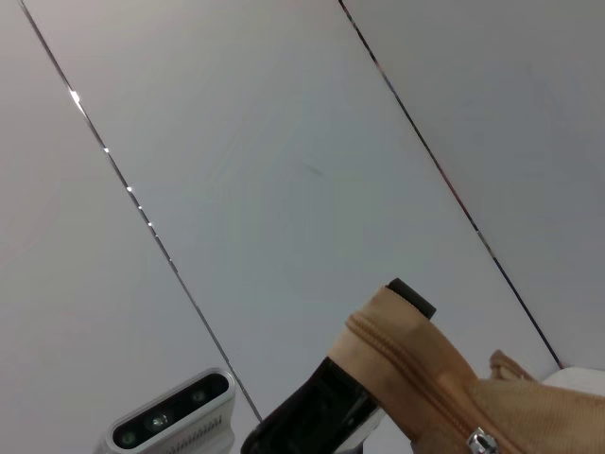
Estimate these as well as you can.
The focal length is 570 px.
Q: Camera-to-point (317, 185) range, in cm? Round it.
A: 81
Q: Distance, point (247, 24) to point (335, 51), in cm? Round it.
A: 13
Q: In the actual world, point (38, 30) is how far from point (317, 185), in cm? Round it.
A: 43
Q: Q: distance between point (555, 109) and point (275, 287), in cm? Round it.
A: 41
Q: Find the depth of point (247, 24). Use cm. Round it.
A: 82
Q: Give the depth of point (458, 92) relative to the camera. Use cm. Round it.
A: 74
